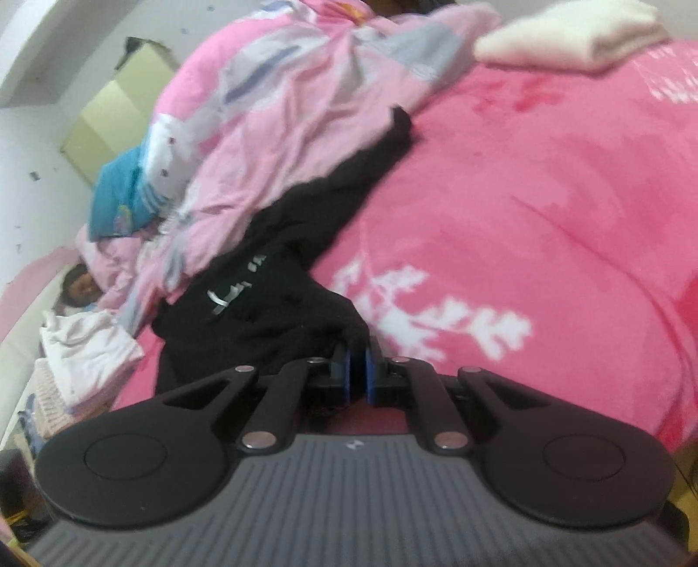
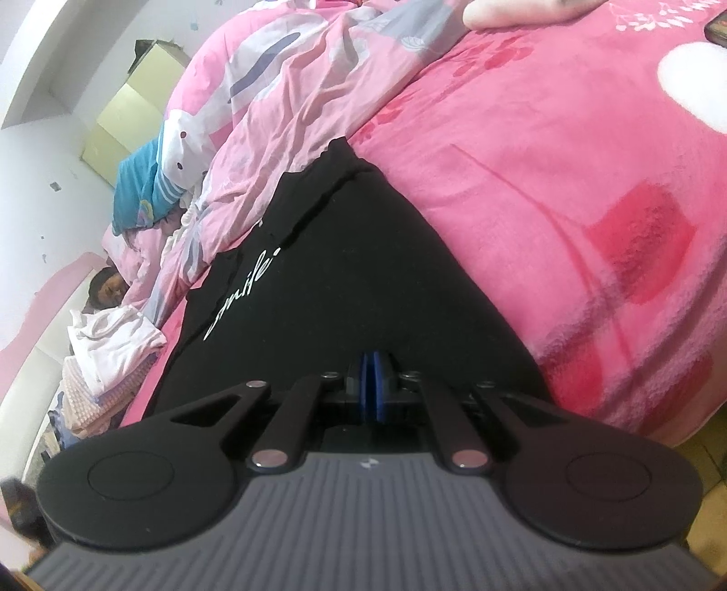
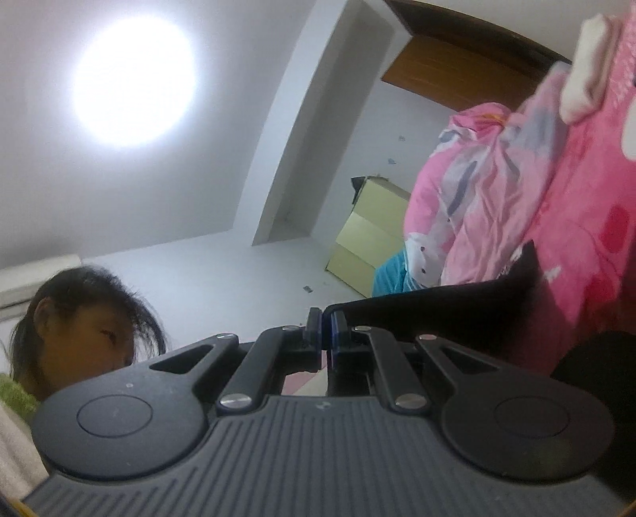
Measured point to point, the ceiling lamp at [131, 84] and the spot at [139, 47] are 23.9 cm apart.
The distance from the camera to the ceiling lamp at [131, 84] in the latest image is 135.3 cm.
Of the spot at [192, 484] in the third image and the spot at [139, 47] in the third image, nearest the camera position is the spot at [192, 484] in the third image.
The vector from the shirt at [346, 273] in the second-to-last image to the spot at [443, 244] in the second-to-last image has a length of 6.9 cm.
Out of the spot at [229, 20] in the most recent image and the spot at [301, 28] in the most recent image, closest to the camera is the spot at [229, 20] in the most recent image.
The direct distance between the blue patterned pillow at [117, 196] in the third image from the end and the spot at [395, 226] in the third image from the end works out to 95.5 cm.
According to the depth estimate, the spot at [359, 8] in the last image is 211.3 cm from the camera.
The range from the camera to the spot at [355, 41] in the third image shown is 249.8 cm.
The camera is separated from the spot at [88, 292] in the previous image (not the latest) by 108.1 cm.
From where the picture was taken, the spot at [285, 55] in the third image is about 221.1 cm away.
